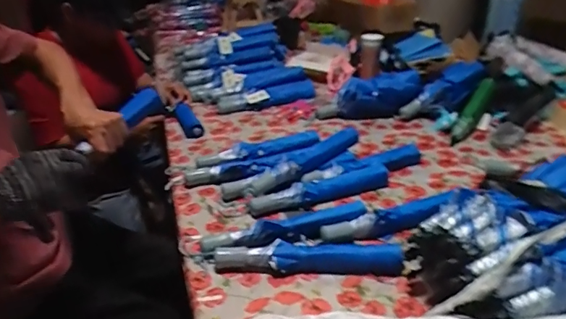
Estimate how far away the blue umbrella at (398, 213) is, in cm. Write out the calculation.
Endpoints: (320, 237), (472, 196)
Physical size: about 31.9 cm
Apparent size = sqrt((472 - 320)^2 + (237 - 196)^2) = 157 px
Focal length: about 440 px
Depth = focal length * physical size / apparent size = 440 * 31.9 / 157 = 89.4 cm
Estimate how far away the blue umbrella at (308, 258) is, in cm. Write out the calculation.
Endpoints: (212, 256), (403, 259)
Physical size: about 34.5 cm
Apparent size = sqrt((403 - 212)^2 + (259 - 256)^2) = 191 px
Depth = focal length * physical size / apparent size = 440 * 34.5 / 191 = 79.5 cm
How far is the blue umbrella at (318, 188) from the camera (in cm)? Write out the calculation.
Endpoints: (247, 208), (388, 173)
Physical size: about 32.8 cm
Apparent size = sqrt((388 - 247)^2 + (208 - 173)^2) = 145 px
Depth = focal length * physical size / apparent size = 440 * 32.8 / 145 = 99.5 cm
